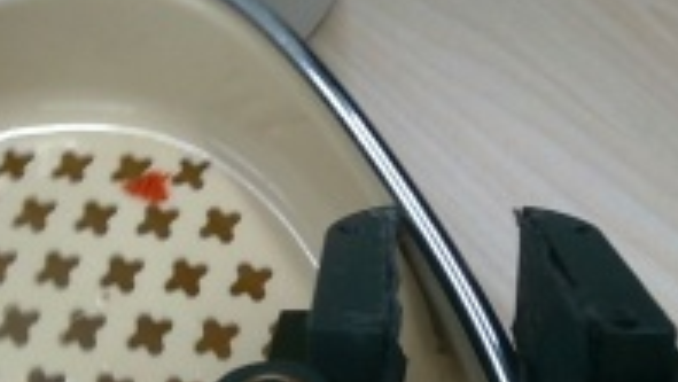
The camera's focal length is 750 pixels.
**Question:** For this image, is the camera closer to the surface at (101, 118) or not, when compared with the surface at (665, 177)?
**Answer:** Yes.

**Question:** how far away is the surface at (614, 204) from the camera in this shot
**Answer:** Estimated at 246 millimetres.

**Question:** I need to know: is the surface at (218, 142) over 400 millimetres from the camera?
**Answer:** No.

